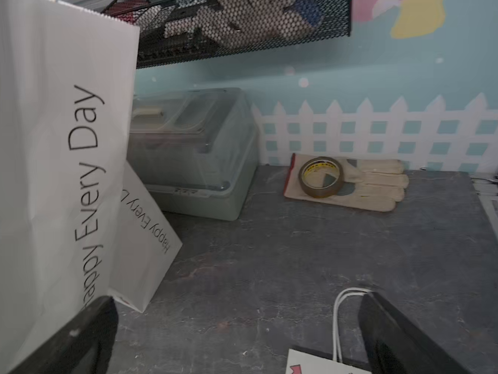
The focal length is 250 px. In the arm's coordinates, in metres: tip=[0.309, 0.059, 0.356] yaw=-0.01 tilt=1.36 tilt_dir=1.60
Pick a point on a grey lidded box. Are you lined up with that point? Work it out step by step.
Grey lidded box: pixel (192, 151)
Going straight down, the gripper lands: below the image
Gap right in the image ≈ -0.115 m
Gap up in the image ≈ 0.343 m
Image right, in the arm's axes = (cos(yaw), sin(yaw)) = (cos(-0.01), sin(-0.01)) = (1.000, -0.010)
Image up, in the arm's axes = (-sin(yaw), cos(yaw)) = (0.010, 1.000)
Move = gap right * image right + gap up * image up = -0.115 * (1.000, -0.010) + 0.343 * (0.010, 1.000) = (-0.112, 0.344) m
New position = tip + move = (0.309, 0.059) + (-0.112, 0.344) = (0.197, 0.403) m
Distance to move = sqrt((-0.112)^2 + 0.344^2) = 0.362 m
Lined up (within 0.02 m)? 0.362 >= 0.02, so no
